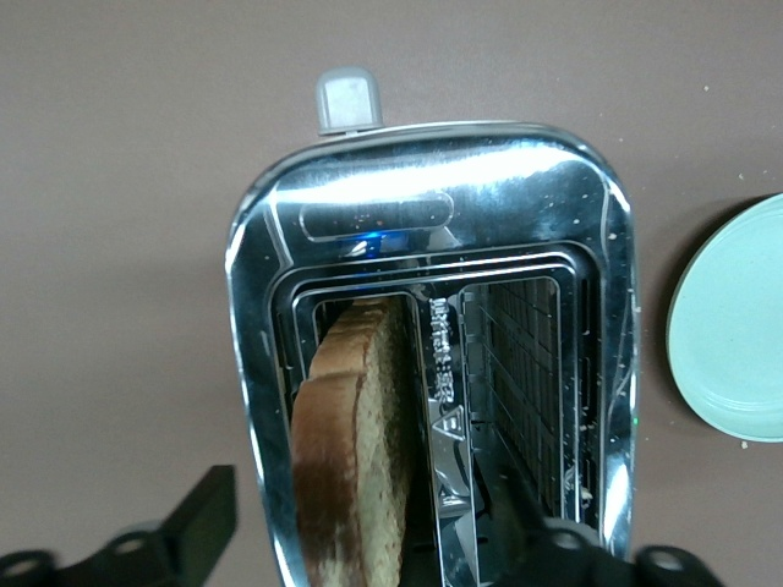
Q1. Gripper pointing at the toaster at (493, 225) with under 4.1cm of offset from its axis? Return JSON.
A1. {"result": false}

